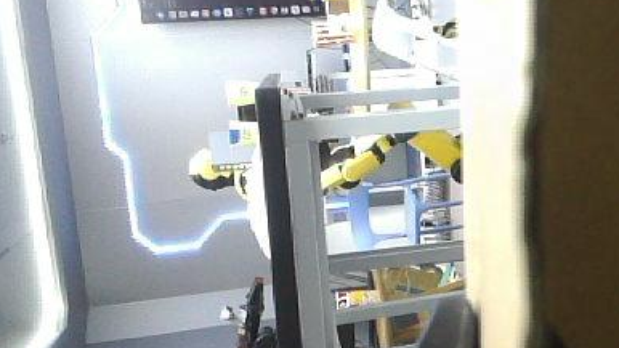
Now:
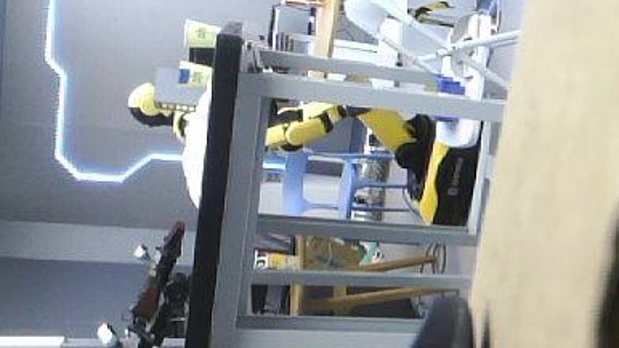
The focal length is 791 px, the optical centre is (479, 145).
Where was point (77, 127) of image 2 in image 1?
[147, 204]
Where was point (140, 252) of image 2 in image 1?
[226, 314]
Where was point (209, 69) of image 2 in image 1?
[255, 125]
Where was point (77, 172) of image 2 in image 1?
[155, 247]
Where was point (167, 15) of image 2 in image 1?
[209, 80]
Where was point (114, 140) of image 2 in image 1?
[183, 209]
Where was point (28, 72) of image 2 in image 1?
[93, 161]
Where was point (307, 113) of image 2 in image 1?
[358, 148]
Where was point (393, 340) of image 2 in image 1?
out of view
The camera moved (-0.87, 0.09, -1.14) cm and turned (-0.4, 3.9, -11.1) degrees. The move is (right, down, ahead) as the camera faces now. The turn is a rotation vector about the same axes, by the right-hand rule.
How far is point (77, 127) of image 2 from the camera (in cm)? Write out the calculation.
Match in image 1: (147, 204)
Lens distortion: small
Without the rotation = (147, 204) rotated by (0.4, -3.9, 11.1) degrees = (77, 128)
Parallax in y = 128 - 127 = 1 px, too small to triangulate
Depth ~ 582.4 cm
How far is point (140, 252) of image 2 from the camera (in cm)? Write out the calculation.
Match in image 1: (226, 314)
Lens distortion: small
Without the rotation = (226, 314) rotated by (0.4, -3.9, 11.1) degrees = (138, 254)
Parallax in x = 138 - 140 = -2 px, too small to triangulate
Depth ~ 243.9 cm
